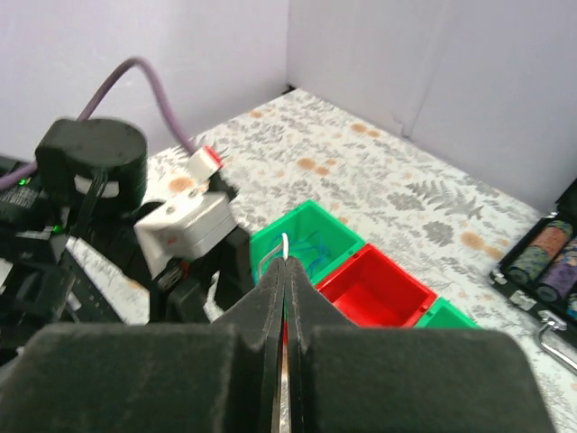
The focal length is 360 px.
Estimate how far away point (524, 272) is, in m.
0.544
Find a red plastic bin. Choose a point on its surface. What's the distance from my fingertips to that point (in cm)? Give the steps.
Where the fingertips would meet: pixel (285, 266), depth: about 14.9 cm
Red plastic bin: pixel (370, 289), depth: about 54.6 cm
Forward = object depth - fingertip depth = 54.6 - 14.9 = 39.7 cm
Right of the fingertips: about 12.7 cm
Down from the fingertips: about 8.7 cm
Straight-line distance = sqrt(forward^2 + right^2 + down^2) = sqrt(39.7^2 + 12.7^2 + 8.7^2) = 42.6 cm
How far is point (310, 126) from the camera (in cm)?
86.5
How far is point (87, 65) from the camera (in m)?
0.618
